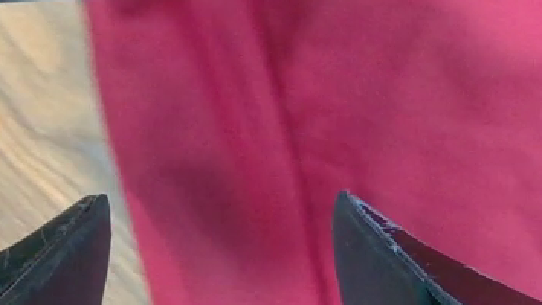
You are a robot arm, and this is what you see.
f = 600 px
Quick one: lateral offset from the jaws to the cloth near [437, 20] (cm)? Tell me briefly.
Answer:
Best guess: 5.7 cm right.
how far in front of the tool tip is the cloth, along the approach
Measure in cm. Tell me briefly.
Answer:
Around 4.3 cm to go.
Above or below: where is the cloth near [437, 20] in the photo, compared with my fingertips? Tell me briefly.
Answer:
The cloth near [437, 20] appears above the fingertips in the photo.
